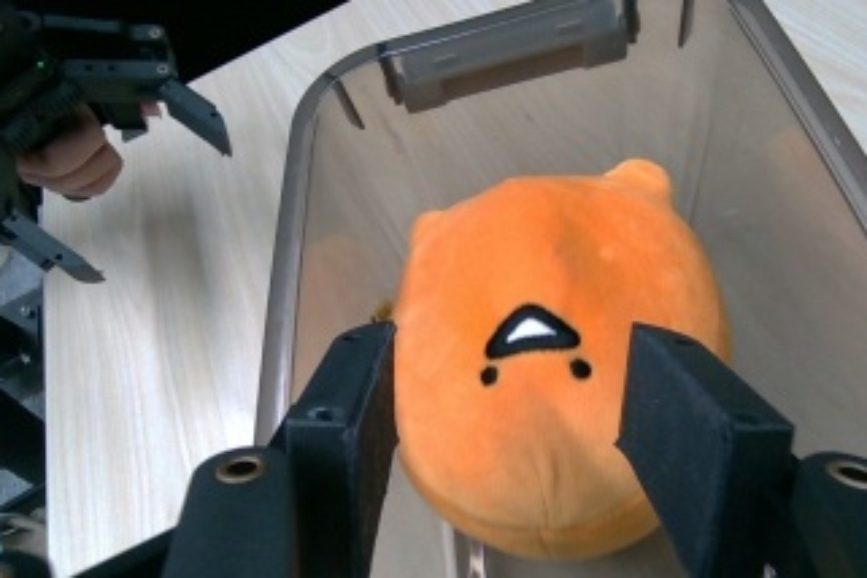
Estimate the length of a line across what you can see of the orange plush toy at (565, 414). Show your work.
Physical size ≈ 12.3 cm
Opposite edges: (544, 179), (579, 558)
Size in pixels = √((579 − 544)² + (558 − 179)²) = 381 px
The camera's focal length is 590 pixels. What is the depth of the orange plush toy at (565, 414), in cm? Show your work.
Depth = focal length × physical size ÷ size in pixels = 590 × 12.3 ÷ 381 = 19.0 cm
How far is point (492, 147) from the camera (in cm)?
36.8
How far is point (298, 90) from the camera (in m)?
0.450
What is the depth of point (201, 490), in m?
0.063
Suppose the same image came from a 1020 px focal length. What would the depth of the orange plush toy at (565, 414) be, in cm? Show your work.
Depth = focal length × physical size ÷ size in pixels = 1020 × 12.3 ÷ 381 = 32.9 cm
